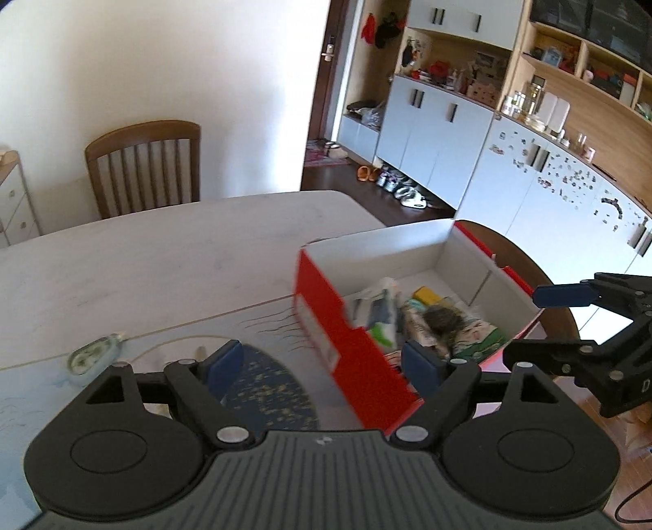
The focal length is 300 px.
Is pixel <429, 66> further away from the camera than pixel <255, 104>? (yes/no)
yes
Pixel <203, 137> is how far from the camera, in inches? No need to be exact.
43 in
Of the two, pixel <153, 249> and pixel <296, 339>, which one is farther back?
pixel <153, 249>
